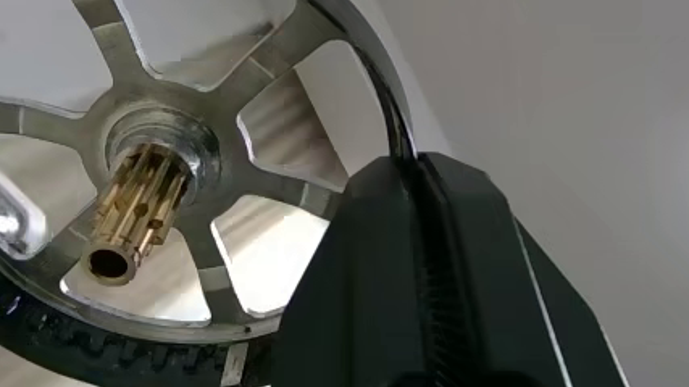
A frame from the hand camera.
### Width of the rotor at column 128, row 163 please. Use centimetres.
roughly 1.2 centimetres

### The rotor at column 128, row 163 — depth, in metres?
0.111 metres from the camera.

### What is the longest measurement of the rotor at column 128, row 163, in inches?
I'd guess 1.0 inches.

